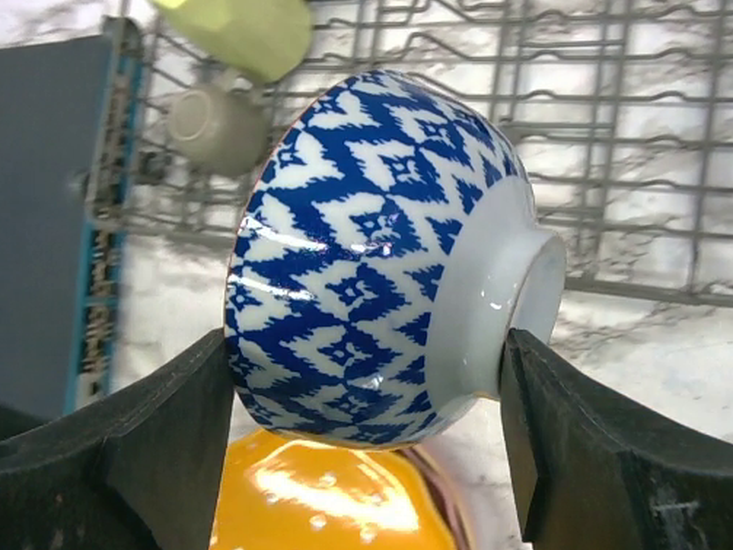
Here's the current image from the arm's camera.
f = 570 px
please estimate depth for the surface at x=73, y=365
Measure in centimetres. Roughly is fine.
About 49 cm.
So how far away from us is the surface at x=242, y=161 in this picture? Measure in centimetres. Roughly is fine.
About 46 cm.
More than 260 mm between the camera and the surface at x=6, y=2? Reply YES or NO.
YES.
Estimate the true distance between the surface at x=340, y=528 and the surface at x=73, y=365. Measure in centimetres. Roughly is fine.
About 27 cm.
